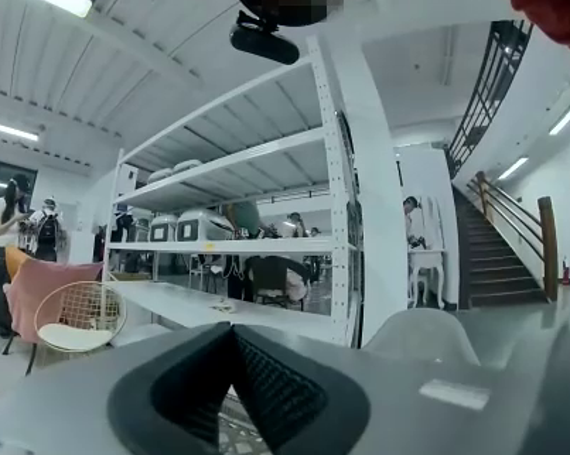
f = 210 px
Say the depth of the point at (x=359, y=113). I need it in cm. 119.5
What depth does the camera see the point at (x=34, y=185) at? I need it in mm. 2356
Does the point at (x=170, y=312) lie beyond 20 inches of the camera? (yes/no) Yes.
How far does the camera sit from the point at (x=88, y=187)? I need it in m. 3.511
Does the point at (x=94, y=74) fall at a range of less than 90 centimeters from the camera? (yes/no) No.
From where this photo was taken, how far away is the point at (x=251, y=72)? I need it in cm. 196.4
